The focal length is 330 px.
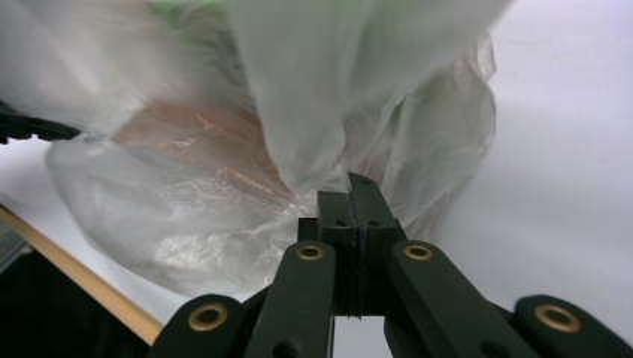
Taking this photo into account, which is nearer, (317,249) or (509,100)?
(317,249)

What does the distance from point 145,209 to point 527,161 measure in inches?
9.44

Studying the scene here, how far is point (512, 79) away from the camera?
23.4 centimetres

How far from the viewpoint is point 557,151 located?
19.1 centimetres

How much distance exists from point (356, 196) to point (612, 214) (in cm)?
15.0

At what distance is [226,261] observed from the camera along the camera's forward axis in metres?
0.18

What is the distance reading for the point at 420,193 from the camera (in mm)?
184

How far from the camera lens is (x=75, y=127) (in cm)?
24.1

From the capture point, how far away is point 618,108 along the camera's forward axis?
0.20m

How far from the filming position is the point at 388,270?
0.07m

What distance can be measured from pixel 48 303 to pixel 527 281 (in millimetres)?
432

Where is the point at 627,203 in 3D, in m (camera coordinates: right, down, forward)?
(0.158, 0.013, 0.163)

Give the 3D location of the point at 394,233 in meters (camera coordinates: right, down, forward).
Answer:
(0.020, 0.014, 0.081)

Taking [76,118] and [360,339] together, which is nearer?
[360,339]

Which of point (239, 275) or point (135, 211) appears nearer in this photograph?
point (239, 275)

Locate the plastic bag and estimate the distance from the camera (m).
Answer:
(185,202), 0.204 m

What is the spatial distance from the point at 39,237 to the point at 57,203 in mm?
29

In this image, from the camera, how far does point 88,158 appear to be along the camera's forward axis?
0.777 ft
